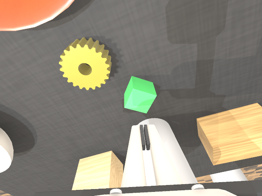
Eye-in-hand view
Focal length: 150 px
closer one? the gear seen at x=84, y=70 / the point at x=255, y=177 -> The gear seen at x=84, y=70.
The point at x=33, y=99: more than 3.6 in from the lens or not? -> Yep.
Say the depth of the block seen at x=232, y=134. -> 6.3 in.
